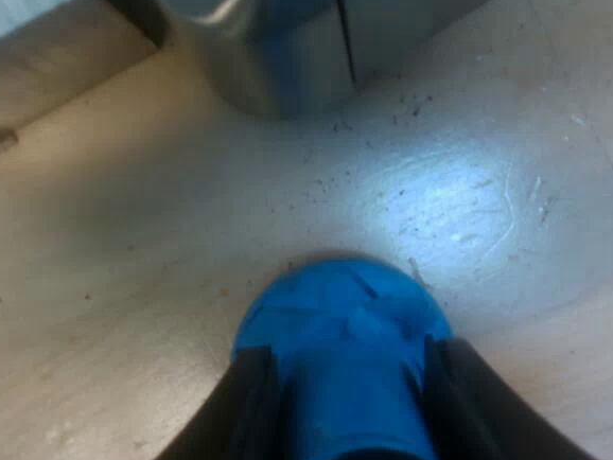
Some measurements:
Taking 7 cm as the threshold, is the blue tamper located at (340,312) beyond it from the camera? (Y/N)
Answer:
Y
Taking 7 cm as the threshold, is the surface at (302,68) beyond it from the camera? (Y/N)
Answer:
Y
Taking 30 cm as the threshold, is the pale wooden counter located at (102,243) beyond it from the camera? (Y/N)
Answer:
N
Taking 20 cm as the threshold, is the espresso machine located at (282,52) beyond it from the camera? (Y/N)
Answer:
N
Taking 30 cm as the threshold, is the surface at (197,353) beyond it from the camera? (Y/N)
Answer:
N
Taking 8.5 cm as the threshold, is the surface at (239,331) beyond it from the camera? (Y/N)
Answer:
Y
